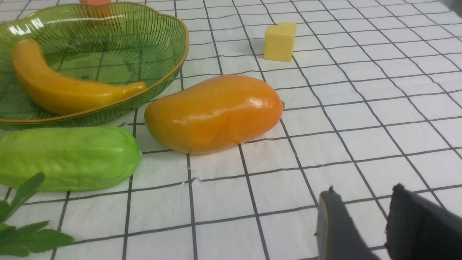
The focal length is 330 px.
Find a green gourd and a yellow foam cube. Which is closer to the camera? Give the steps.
Green gourd: pixel (85, 157), depth ~ 23.8 cm
Yellow foam cube: pixel (279, 33), depth ~ 39.8 cm
Compare the depths: 23.8 < 39.8
Closer: green gourd
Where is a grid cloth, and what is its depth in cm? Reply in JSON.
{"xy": [365, 136], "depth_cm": 31.3}
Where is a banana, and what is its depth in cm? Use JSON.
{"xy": [65, 95], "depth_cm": 31.1}
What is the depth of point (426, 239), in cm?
9.5
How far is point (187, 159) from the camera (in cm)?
29.0
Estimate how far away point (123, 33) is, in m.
0.449
